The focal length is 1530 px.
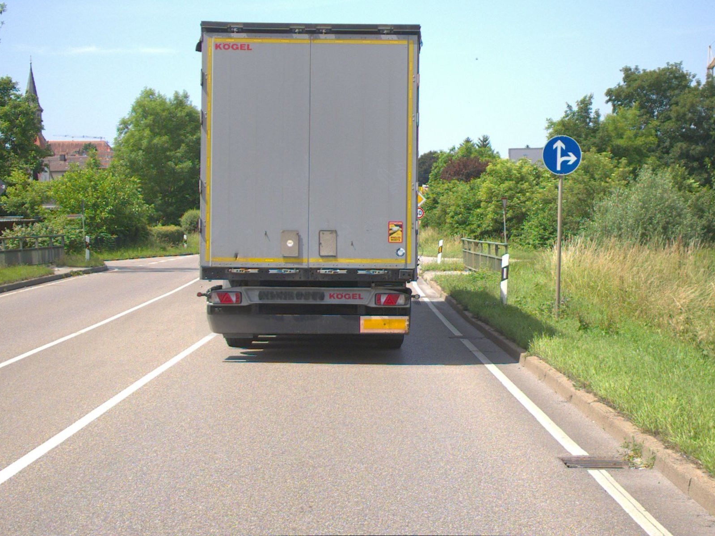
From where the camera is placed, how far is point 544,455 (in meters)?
10.6

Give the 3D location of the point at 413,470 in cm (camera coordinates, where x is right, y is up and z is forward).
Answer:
(36, -131, 994)

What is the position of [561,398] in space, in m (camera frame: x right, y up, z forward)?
(1.94, -1.23, 14.52)

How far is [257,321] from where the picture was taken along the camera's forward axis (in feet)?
57.2

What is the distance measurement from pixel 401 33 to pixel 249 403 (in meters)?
5.40

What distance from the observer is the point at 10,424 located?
12.2 meters

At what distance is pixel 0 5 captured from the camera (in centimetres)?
5659

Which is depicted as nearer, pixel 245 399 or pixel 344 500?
pixel 344 500

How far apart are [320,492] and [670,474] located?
230 centimetres

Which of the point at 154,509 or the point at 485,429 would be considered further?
the point at 485,429

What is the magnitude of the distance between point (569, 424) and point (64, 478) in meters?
4.63

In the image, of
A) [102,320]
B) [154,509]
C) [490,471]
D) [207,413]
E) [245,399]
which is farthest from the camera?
[102,320]

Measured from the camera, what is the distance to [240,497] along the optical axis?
893 cm

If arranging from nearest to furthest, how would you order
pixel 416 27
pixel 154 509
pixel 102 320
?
pixel 154 509, pixel 416 27, pixel 102 320

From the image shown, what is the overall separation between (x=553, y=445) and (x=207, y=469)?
2.68m

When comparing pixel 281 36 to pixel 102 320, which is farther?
pixel 102 320

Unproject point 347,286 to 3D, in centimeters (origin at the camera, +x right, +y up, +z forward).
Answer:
(-14, -26, 2091)

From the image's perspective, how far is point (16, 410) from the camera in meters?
13.1

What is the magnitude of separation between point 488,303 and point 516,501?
1958 cm

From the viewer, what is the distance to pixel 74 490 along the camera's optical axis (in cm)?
915

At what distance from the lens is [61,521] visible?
8214mm

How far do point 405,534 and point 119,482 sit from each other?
92.3 inches

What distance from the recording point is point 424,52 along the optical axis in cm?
1732
